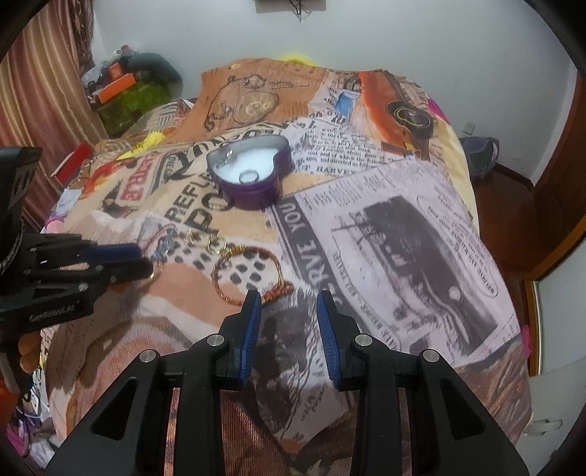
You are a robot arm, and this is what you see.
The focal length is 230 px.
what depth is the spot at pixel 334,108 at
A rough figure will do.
48 centimeters from the camera.

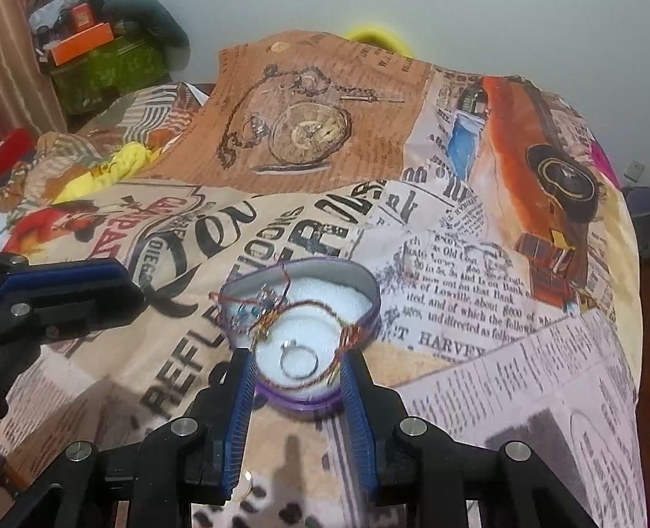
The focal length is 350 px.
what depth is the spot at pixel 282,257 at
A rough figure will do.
27 centimeters from the camera.

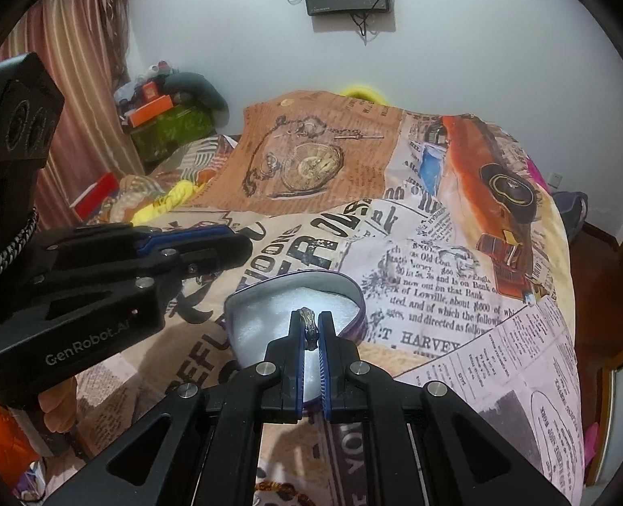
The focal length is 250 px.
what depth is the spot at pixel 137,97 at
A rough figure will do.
105 centimeters from the camera.

